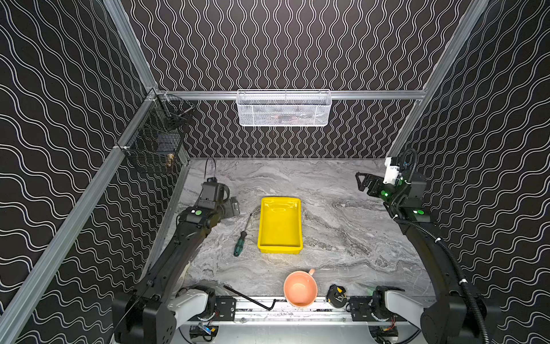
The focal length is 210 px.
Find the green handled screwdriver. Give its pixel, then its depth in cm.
(239, 245), 88.4 cm
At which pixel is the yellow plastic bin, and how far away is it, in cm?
(280, 219), 98.4 cm
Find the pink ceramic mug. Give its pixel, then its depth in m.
(300, 287), 0.800 m
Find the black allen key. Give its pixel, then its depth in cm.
(269, 308), 76.3 cm
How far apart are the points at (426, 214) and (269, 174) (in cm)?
75.1
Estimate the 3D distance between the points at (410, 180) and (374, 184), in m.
0.123
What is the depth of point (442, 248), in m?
0.478
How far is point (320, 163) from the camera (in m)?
1.212
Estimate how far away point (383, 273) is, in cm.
84.5
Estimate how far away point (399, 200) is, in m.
0.594
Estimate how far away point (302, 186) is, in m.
1.108
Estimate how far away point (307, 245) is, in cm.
91.3
